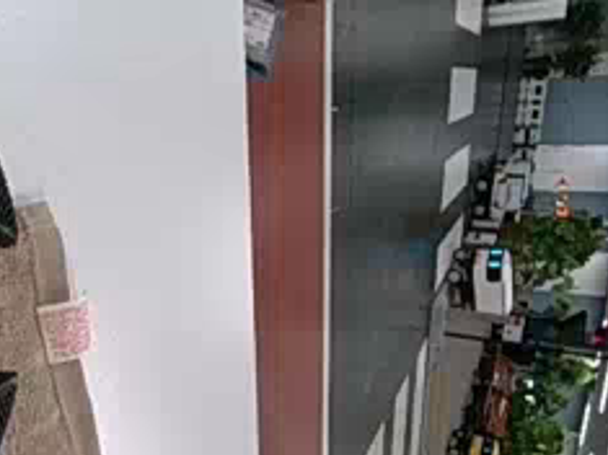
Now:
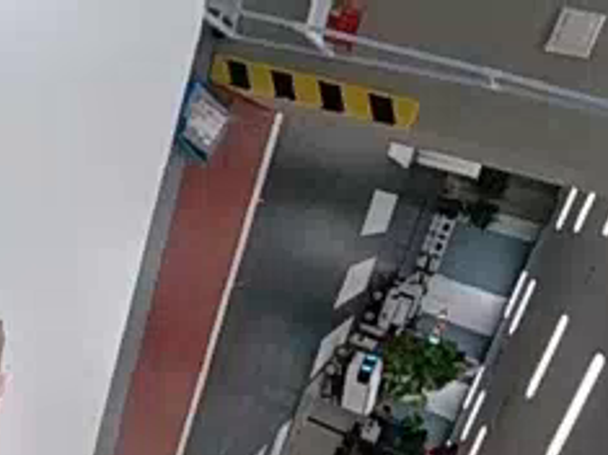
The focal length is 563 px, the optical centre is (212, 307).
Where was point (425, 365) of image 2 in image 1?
[559, 244]
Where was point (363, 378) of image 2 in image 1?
[493, 276]
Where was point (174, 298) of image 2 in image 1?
[274, 240]
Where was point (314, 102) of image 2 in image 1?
out of view
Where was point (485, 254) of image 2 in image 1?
[592, 105]
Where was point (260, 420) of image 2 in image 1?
[395, 348]
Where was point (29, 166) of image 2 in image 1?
out of view
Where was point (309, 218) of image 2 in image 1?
[390, 117]
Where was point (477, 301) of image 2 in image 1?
[596, 158]
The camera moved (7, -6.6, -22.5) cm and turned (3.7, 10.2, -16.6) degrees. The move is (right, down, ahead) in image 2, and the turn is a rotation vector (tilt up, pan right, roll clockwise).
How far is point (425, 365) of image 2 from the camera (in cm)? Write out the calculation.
In image 1: (559, 244)
Lens distortion: small
Corrected for the turn = (559, 244) rotated by (-3.7, -10.2, 16.6) degrees = (432, 363)
Parallax in x = 432 - 425 = 7 px, too small to triangulate
Depth ≈ 926.1 cm
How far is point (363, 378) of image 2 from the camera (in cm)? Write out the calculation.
In image 1: (493, 276)
Lens distortion: small
Corrected for the turn = (493, 276) rotated by (-3.7, -10.2, 16.6) degrees = (371, 375)
Parallax in x = 371 - 363 = 8 px, too small to triangulate
Depth ≈ 758.7 cm
